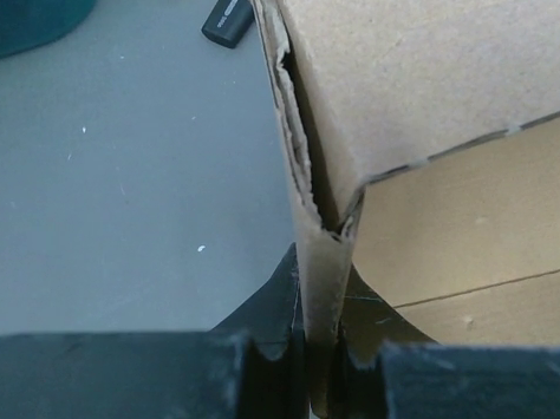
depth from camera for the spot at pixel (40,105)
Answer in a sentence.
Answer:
The camera is separated from the spot at pixel (40,105) by 29.4cm.
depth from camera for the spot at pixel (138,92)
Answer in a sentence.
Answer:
The camera is separated from the spot at pixel (138,92) by 28.6cm.
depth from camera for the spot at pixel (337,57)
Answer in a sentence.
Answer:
The camera is separated from the spot at pixel (337,57) by 8.3cm.
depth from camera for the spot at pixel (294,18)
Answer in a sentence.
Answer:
The camera is separated from the spot at pixel (294,18) by 9.0cm.
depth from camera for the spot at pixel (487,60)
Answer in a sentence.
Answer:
The camera is separated from the spot at pixel (487,60) by 7.6cm.
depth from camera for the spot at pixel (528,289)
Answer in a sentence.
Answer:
The camera is separated from the spot at pixel (528,289) by 21.1cm.
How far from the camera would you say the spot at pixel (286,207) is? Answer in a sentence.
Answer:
The distance from the camera to the spot at pixel (286,207) is 25.2cm.
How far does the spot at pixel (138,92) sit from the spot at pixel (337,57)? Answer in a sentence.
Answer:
The spot at pixel (138,92) lies at a distance from the spot at pixel (337,57) of about 22.9cm.
